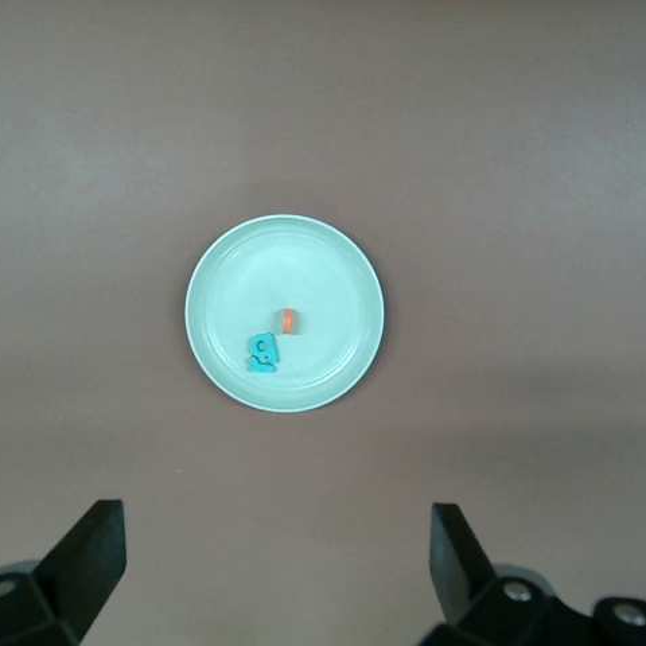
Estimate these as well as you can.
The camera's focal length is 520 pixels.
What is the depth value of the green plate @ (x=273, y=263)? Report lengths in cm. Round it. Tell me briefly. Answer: The depth is 53 cm.
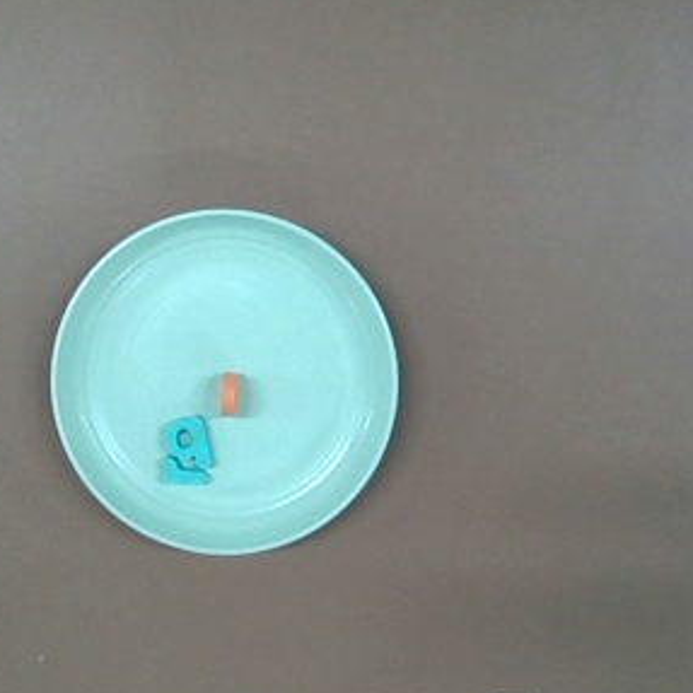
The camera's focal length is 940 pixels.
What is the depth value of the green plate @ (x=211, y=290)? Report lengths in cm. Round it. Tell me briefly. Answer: The depth is 55 cm.
